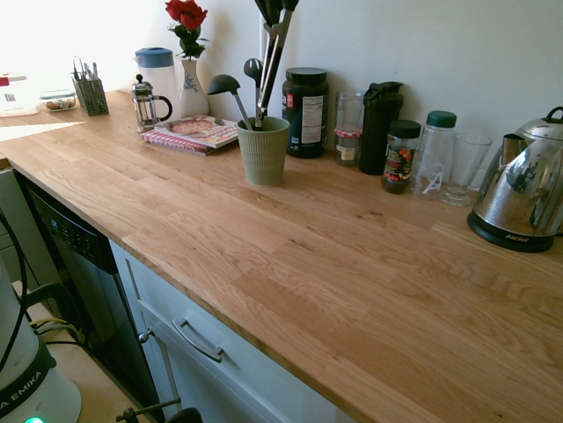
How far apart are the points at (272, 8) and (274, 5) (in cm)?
0.8
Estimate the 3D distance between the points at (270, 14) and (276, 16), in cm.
1.7
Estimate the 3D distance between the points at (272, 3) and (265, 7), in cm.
1.7
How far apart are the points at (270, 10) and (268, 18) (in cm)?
2.3
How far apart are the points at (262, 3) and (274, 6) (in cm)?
2.5
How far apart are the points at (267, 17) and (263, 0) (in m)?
0.034
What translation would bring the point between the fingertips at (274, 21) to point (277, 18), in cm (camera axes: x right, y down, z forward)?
0.7, -0.3, -0.9
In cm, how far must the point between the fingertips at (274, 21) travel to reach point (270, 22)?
1.2
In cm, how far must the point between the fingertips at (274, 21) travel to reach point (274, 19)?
1.2
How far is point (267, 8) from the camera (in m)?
0.695
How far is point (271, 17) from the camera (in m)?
0.707
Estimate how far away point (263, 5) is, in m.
0.698
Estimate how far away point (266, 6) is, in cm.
69.5
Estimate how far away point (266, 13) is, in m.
0.708
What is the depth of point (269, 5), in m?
0.687
